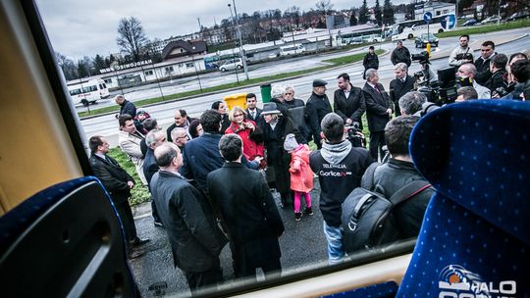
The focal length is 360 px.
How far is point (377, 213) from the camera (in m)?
2.99
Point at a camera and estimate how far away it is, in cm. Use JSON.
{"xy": [441, 87], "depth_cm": 457.3}
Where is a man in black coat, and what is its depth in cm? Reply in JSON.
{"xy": [187, 221], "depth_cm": 349.7}
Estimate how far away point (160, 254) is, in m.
5.21
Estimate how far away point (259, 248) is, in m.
3.88
